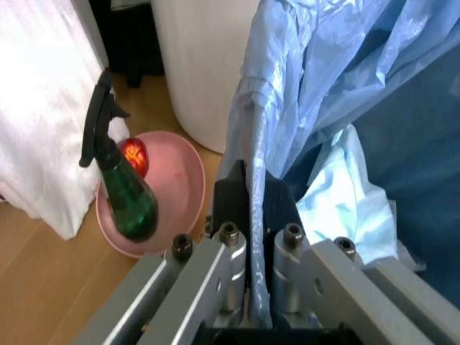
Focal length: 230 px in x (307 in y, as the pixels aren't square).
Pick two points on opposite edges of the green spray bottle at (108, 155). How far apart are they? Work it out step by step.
Real size ≈ 22.6 cm
Edges: (90, 100), (137, 241)
Size in pixels = √((137 - 90)² + (241 - 100)²) = 149 px
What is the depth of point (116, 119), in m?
0.48
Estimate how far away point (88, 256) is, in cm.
46.0
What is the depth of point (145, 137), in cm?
54.7
